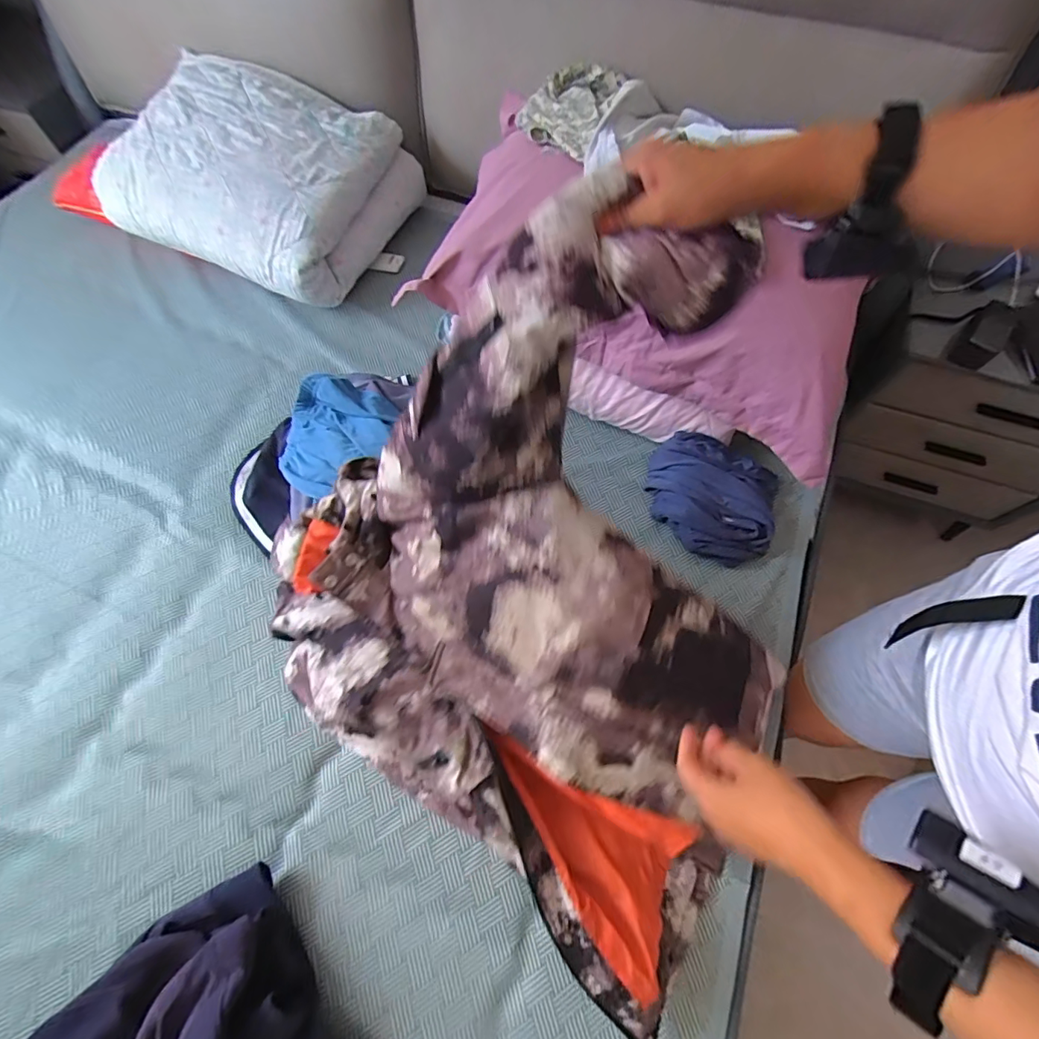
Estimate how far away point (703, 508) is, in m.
0.783
